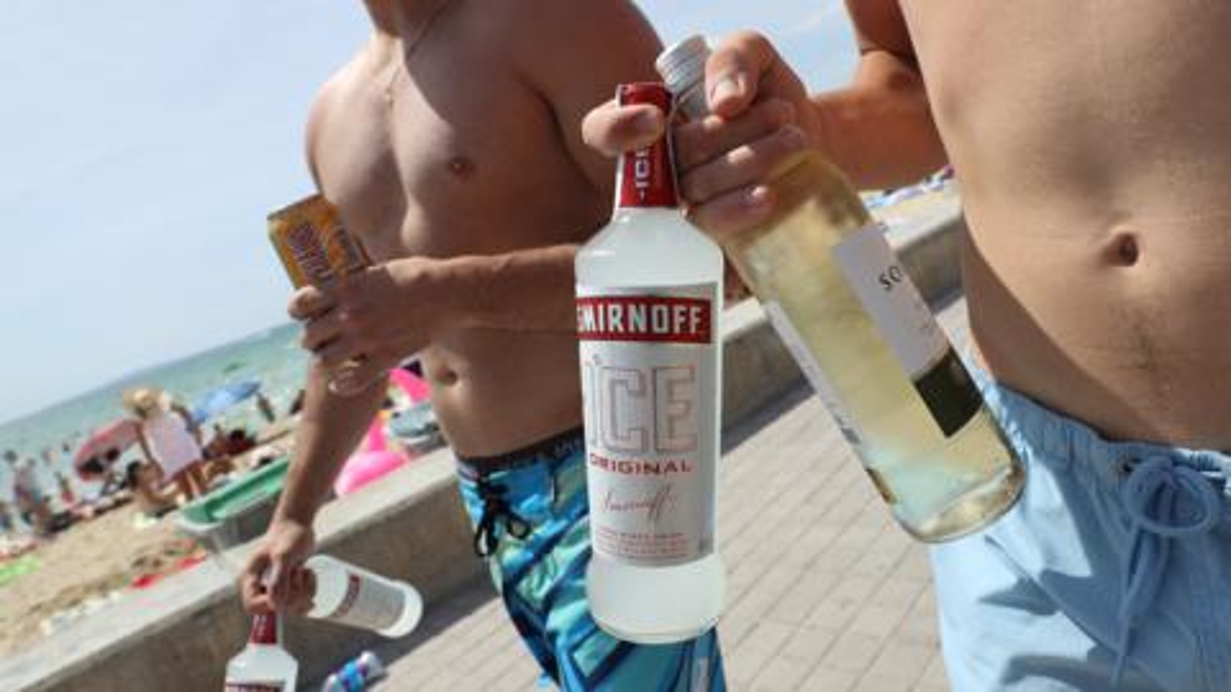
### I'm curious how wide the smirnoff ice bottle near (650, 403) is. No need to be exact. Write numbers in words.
seven centimetres

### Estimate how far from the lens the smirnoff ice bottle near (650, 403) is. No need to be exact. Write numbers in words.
sixty-two centimetres

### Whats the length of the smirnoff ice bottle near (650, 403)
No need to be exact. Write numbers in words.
twenty-nine centimetres

